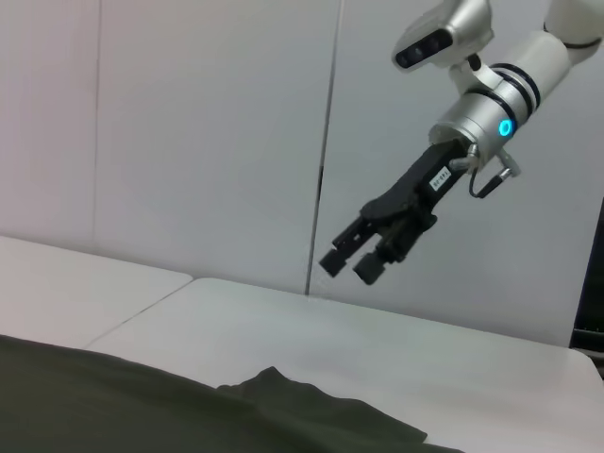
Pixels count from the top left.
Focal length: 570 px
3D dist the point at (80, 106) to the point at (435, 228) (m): 0.602
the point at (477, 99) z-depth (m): 0.553
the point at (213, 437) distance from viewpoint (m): 0.498
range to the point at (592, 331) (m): 1.698
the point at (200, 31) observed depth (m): 0.878
